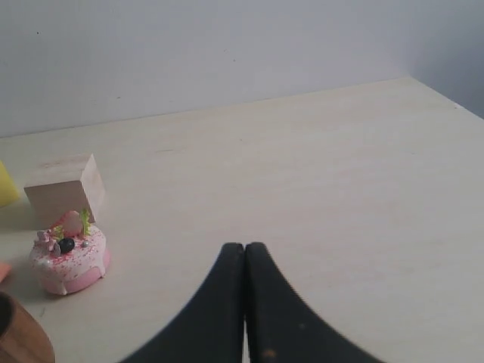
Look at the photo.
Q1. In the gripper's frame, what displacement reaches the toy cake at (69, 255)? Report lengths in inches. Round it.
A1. 6 to the left, then 5 down, then 7 forward

